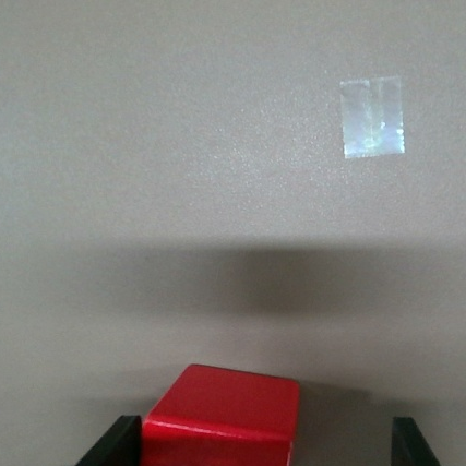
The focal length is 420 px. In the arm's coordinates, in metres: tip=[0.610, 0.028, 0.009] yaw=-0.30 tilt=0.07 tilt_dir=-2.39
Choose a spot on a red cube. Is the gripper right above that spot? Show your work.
Red cube: pixel (223, 445)
Where the gripper would land: (268, 426)
Error right in the image ≈ -0.013 m
Error up in the image ≈ 0.008 m, after correcting for the viewing angle (in raw pixels, the point is below the landing spot)
Image right, in the arm's axes = (cos(yaw), sin(yaw)) = (cos(-0.30), sin(-0.30)) = (0.955, -0.296)
Image up, in the arm's axes = (-sin(yaw), cos(yaw)) = (0.296, 0.955)
Move = error right × image right + error up × image up = -0.013 × (0.955, -0.296) + 0.008 × (0.296, 0.955) = (-0.010, 0.011) m
New position = tip + move = (0.610, 0.028) + (-0.010, 0.011) = (0.600, 0.039) m
Distance to move = √((-0.010)² + 0.011²) = 0.015 m
Lined up (within 0.02 m)? 0.015 < 0.02, so yes
